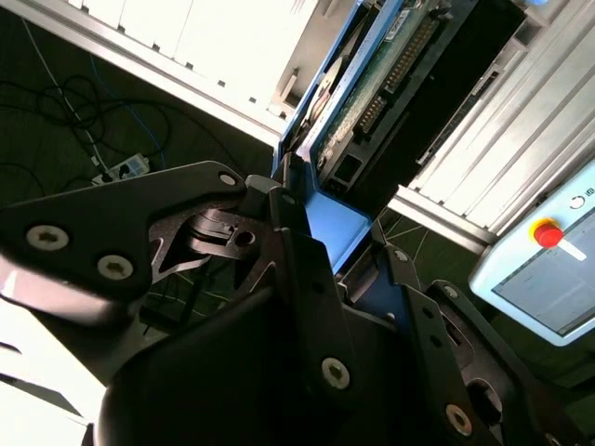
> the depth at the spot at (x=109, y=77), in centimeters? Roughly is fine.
123 centimeters
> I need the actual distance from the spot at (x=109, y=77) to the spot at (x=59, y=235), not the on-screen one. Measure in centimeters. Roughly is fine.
139 centimeters
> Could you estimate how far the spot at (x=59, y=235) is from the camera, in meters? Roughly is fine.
0.07 meters
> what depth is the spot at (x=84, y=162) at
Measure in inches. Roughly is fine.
54 inches
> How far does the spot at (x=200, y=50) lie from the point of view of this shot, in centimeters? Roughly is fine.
41 centimeters
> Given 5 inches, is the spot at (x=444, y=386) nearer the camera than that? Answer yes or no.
yes
